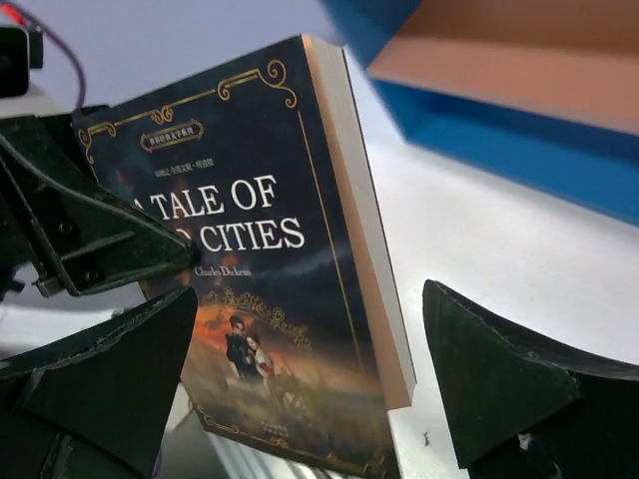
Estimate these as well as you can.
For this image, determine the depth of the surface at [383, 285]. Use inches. 6.4
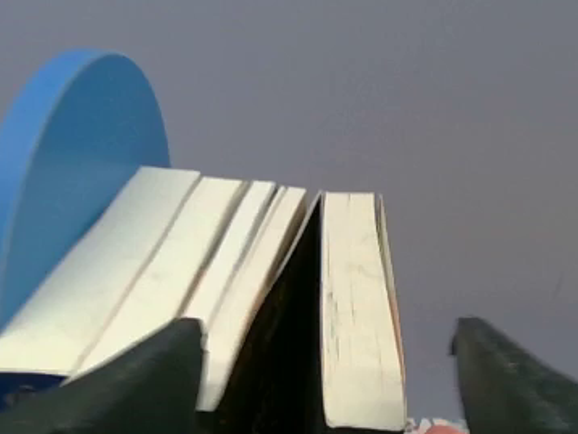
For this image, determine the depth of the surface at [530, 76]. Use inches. 17.7
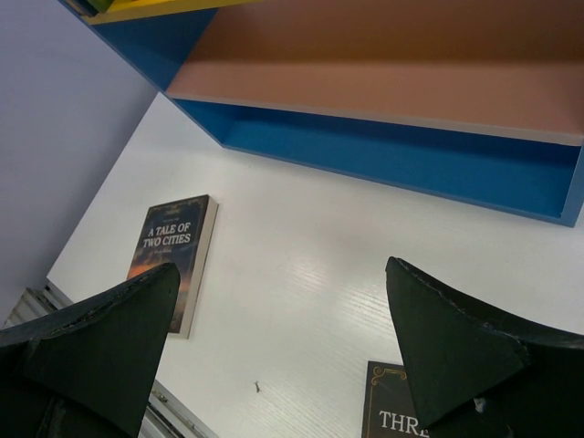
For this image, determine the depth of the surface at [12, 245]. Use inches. 27.8
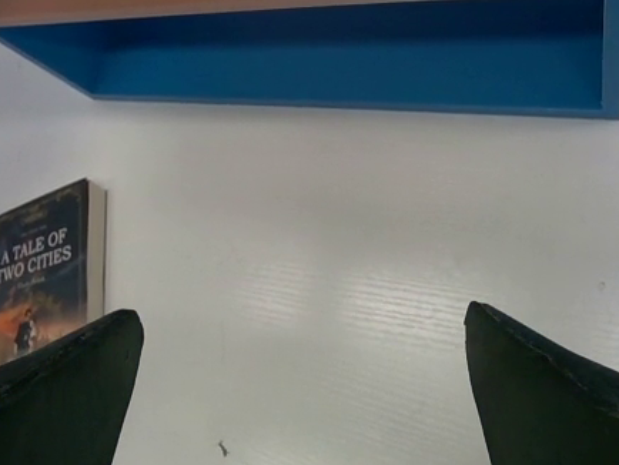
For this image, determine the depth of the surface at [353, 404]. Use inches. 15.2
